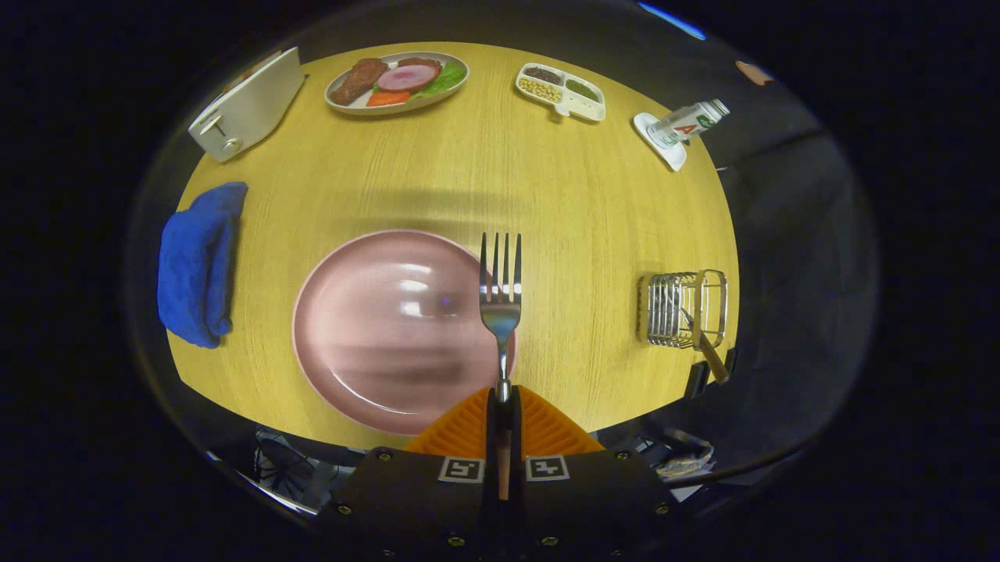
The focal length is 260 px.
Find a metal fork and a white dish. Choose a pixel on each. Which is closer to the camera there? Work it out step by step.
Metal fork: at (501, 326), depth: about 14.0 cm
White dish: at (581, 106), depth: about 29.4 cm
Depths: 14.0 < 29.4
Closer: metal fork
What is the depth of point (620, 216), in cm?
31.3
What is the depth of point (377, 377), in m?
0.210
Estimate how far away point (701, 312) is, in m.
0.212
